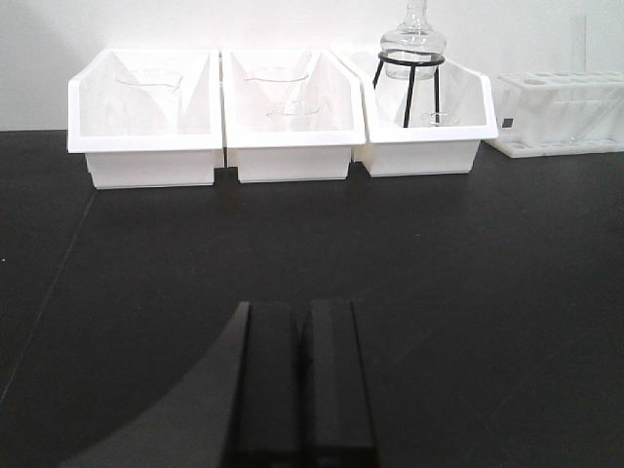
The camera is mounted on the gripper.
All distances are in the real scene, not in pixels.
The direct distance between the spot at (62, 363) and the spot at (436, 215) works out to 36.9 cm.
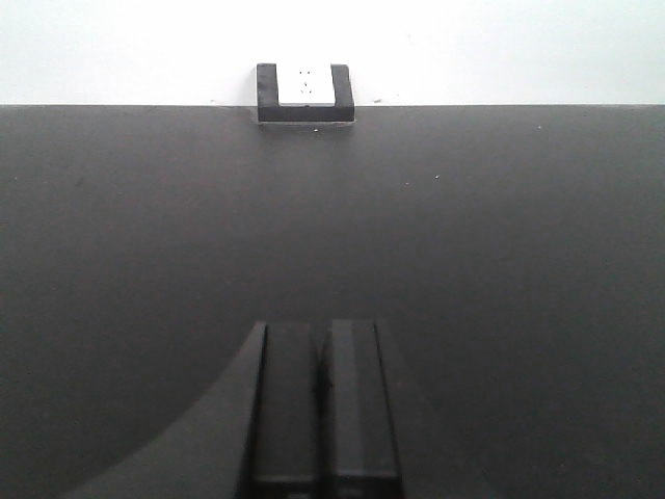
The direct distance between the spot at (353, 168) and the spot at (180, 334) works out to 33.7 cm.
